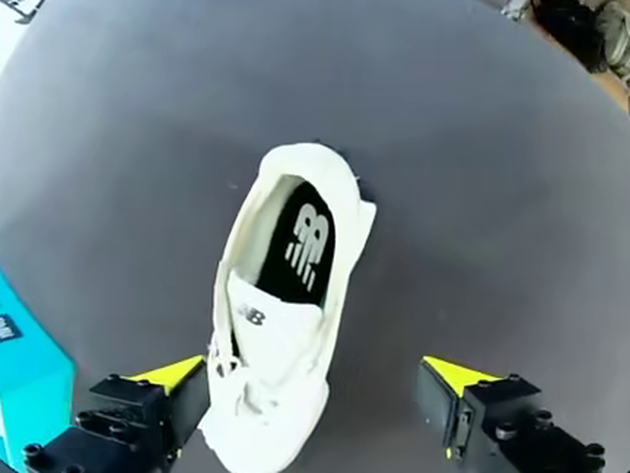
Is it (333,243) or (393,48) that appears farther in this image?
(393,48)

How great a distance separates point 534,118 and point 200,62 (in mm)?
372

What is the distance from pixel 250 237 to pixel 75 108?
1.199 ft

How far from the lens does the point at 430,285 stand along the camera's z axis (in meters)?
0.26

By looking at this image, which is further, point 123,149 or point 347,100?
point 123,149

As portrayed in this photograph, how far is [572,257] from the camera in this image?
243 mm

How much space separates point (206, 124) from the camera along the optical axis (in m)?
0.28

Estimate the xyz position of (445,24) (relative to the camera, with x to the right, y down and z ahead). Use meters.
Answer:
(0.147, -0.242, 0.266)

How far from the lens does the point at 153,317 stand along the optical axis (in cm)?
28.2

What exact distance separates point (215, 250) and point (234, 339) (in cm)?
11.8

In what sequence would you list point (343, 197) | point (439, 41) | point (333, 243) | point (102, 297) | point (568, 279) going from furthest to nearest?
1. point (102, 297)
2. point (439, 41)
3. point (568, 279)
4. point (333, 243)
5. point (343, 197)

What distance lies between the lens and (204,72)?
0.949 ft

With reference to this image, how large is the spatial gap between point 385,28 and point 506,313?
0.32 m

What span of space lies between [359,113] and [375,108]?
16 millimetres

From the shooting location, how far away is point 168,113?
11.46 inches

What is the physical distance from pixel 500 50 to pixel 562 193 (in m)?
0.17

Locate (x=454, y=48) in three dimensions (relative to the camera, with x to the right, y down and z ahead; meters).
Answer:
(0.150, -0.204, 0.264)

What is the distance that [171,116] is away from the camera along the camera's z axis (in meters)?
0.29

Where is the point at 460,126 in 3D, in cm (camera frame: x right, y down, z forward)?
(14.0, -10.7, 26.1)

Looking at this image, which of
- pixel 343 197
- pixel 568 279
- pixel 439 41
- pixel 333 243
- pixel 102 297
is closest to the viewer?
pixel 343 197

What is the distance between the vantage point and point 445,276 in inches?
10.11

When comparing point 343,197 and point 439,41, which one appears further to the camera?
point 439,41

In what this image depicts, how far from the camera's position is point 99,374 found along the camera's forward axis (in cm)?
28.8
